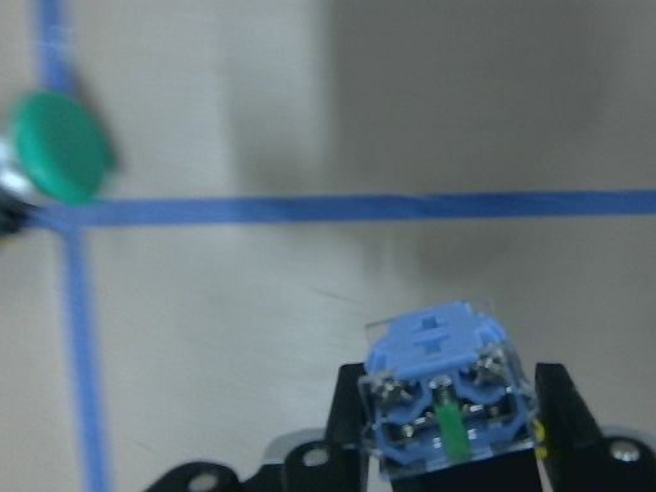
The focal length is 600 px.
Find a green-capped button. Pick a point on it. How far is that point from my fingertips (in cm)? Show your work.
Where the fingertips would meet: at (450, 399), depth ≈ 16.0 cm
Green-capped button: at (62, 149), depth ≈ 19.2 cm
Ahead = object depth - fingertip depth = 19.2 - 16.0 = 3.2 cm
Right of the fingertips ≈ -12.2 cm
Down from the fingertips ≈ -6.9 cm
Straight-line distance = sqrt(ahead^2 + right^2 + down^2) = sqrt(3.2^2 + (-12.2)^2 + (-6.9)^2) = 14.4 cm
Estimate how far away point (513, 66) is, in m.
0.203
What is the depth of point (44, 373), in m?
0.222
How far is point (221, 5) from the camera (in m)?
0.196
